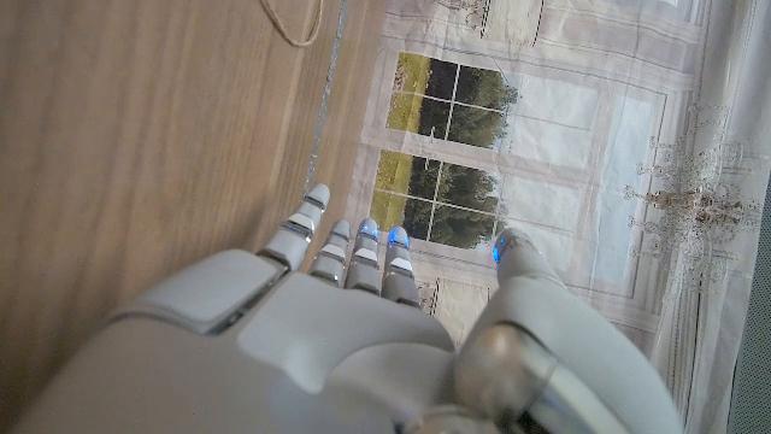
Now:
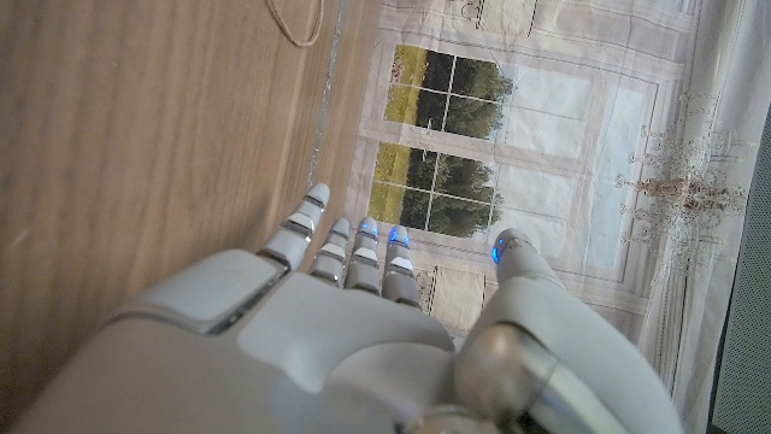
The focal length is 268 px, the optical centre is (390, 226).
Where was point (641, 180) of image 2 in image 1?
[650, 192]
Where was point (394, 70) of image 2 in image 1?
[397, 78]
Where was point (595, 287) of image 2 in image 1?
[603, 302]
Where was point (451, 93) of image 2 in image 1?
[454, 101]
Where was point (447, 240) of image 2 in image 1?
[450, 251]
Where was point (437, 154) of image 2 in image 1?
[440, 163]
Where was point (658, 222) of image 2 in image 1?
[669, 235]
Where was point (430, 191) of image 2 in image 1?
[433, 200]
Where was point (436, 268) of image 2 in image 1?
[438, 280]
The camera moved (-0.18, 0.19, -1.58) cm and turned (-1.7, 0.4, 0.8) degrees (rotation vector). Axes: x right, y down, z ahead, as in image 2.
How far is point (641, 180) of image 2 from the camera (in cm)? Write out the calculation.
Match in image 1: (650, 192)
Lens distortion: small
With the camera's turn undone = (650, 192) rotated by (1.7, -0.4, -0.8) degrees = (647, 181)
Parallax in x = 647 − 641 = 6 px, too small to triangulate
Estimated depth ≈ 56.6 cm
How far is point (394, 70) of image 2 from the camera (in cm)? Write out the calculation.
Match in image 1: (397, 78)
Lens distortion: small, but non-square pixels can throw off triangulation
Estimated depth ≈ 55.6 cm
